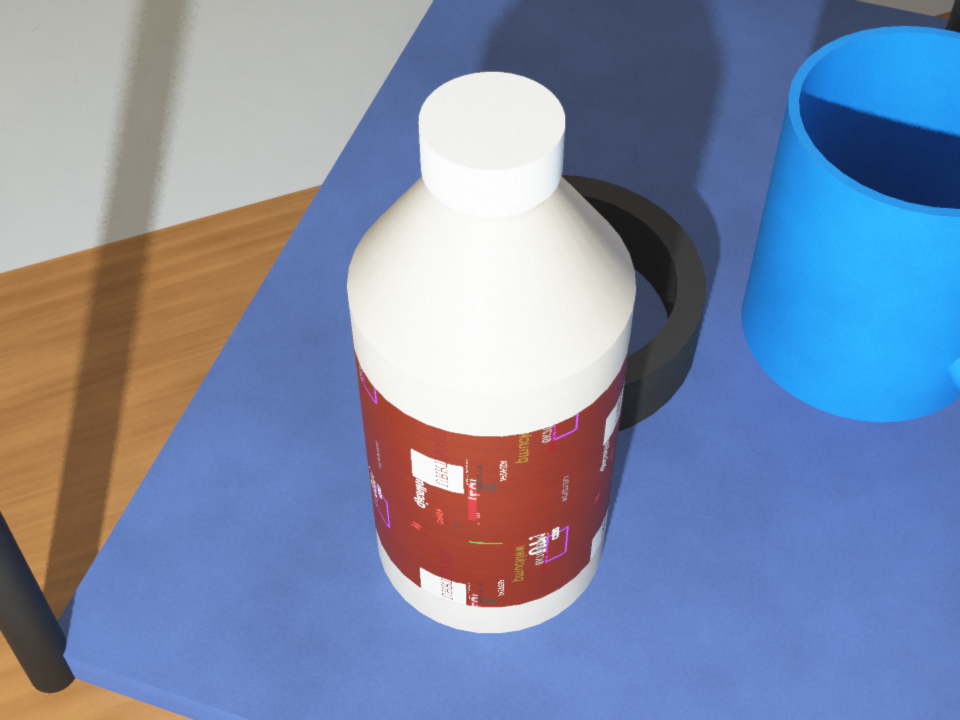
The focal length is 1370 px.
In this image, the depth of the bottle near (491, 363) is roughly 29.6 centimeters.
The estimated depth of the spot at pixel (685, 678) from the camera is 37.7 centimeters.
The depth gap between the spot at pixel (547, 354) and the farther spot at pixel (880, 9) is 26.1 centimeters.
The spot at pixel (489, 67) appears at a camera distance of 53.8 centimeters.
